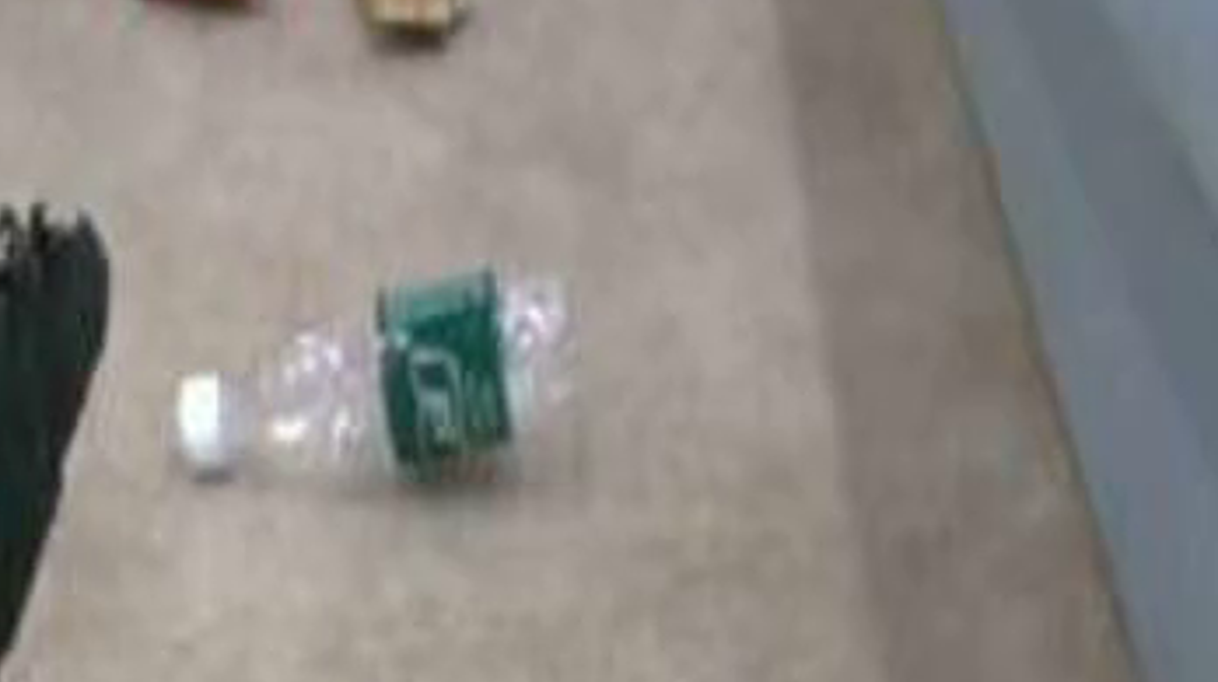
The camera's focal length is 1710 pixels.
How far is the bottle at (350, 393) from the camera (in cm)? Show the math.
Physical span ~ 17.7 cm
Edges: (175, 424), (569, 356)
Span in pixels = sqrt((569 - 175)**2 + (424 - 356)**2) = 400 px
Depth = focal length * physical span / span in pixels = 1710 * 17.7 / 400 = 75.7 cm
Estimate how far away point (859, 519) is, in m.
0.791
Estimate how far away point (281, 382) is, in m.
0.776
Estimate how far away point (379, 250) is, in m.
0.931
